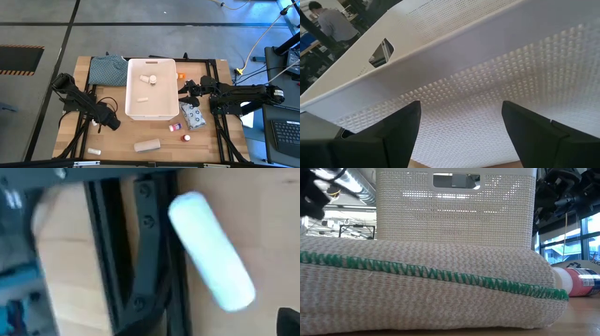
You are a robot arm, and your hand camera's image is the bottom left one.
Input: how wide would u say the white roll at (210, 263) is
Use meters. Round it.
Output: 0.03 meters
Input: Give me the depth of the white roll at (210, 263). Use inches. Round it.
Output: 7 inches
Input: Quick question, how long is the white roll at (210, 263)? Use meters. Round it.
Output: 0.08 meters
